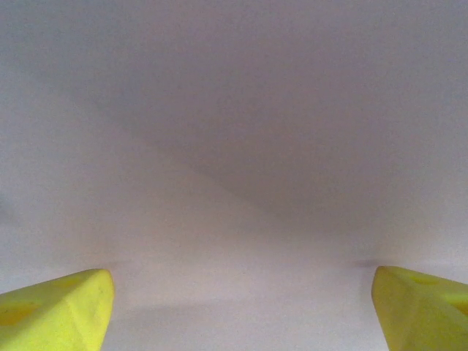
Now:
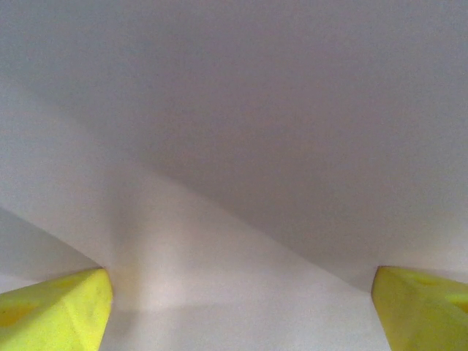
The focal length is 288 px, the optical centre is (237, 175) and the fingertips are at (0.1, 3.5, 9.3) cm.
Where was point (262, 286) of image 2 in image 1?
[260, 282]
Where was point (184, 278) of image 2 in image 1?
[186, 275]
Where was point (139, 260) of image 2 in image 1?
[141, 258]
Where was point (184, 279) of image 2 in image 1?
[186, 276]
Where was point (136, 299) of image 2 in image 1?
[139, 296]
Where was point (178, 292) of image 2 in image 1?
[180, 289]
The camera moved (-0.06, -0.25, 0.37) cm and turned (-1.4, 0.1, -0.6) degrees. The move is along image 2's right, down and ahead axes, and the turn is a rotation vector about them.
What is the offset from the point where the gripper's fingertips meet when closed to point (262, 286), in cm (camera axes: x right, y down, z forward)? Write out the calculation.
Same point in image 1: (260, 282)
Lens distortion: small
Corrected for the turn = (260, 282) rotated by (1.4, -0.1, 0.6) degrees = (258, 274)
Shift in y = 274 - 286 = -12 px
Pixels from centre = 274 - 175 = 99 px
Depth = (focal length * move down - pixels from centre * move ahead) / shift = (288 * (-0.25) - 99 * 0.37) / (-12) = (-72 - 36.63) / (-12) = -108.63 / (-12) = 9.1 cm
Right of the camera = (x - centre x) * depth / focal length = (262 - 237) * 9.1 / 288 = 0.8 cm
Down from the camera = (y - centre y) * depth / focal length = (286 - 175) * 9.1 / 288 = 3.5 cm
From the fingertips = (right, down, depth) - fingertips = (0.8, 3.5, 9.1) - (0.1, 3.5, 9.3) = (0.7, 0.0, -0.2) cm
Between the fingers? yes
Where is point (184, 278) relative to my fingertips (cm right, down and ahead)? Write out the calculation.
Same point in image 1: (186, 275)
Lens distortion: small
Corrected for the turn = (186, 275) rotated by (1.4, -0.1, 0.6) degrees = (185, 267)
Shift in y = 267 - 278 = -11 px
Pixels from centre = 267 - 175 = 92 px
Depth = (focal length * move down - pixels from centre * move ahead) / shift = (288 * (-0.25) - 92 * 0.37) / (-11) = (-72 - 34.04) / (-11) = -106.04 / (-11) = 9.6 cm
Right of the camera = (x - centre x) * depth / focal length = (184 - 237) * 9.6 / 288 = -1.8 cm
Down from the camera = (y - centre y) * depth / focal length = (278 - 175) * 9.6 / 288 = 3.4 cm
From the fingertips = (right, down, depth) - fingertips = (-1.8, 3.4, 9.6) - (0.1, 3.5, 9.3) = (-1.9, -0.1, 0.3) cm
Between the fingers? yes
